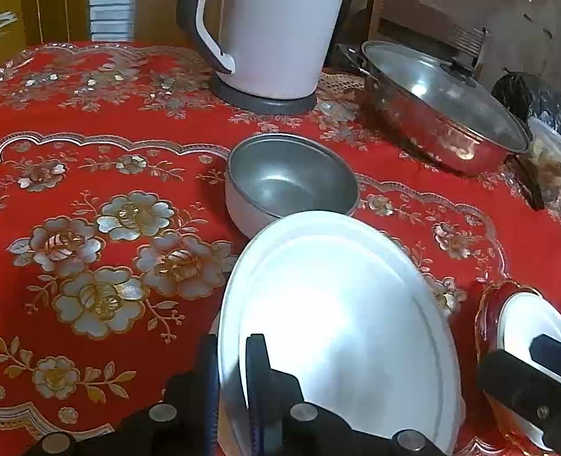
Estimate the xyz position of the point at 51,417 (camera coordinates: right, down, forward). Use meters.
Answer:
(-0.128, 0.108, 0.146)

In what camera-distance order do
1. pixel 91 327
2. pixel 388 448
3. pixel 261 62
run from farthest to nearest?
pixel 261 62 → pixel 91 327 → pixel 388 448

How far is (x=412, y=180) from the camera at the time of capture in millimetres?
379

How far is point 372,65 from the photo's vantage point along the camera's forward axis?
38.3 cm

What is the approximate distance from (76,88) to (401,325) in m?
0.443

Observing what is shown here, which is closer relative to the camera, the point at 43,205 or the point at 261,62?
the point at 43,205

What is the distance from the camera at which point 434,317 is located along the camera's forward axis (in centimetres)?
18.7

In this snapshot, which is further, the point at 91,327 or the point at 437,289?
the point at 437,289

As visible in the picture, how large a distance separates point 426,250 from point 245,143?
7.45 inches

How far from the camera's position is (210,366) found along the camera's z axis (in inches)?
3.73

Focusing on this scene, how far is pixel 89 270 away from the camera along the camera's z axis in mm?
215

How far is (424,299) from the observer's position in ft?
0.624

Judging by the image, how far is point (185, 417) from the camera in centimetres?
7.4

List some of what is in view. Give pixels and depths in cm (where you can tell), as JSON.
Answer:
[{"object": "pot", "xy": [441, 110]}, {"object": "big plate", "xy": [339, 314], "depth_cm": 18.4}, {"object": "bowl", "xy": [291, 181], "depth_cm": 30.2}]

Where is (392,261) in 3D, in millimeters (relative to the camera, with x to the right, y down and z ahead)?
(63, 18, 190)

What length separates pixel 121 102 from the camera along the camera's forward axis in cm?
36.1

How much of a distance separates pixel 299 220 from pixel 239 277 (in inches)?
1.82
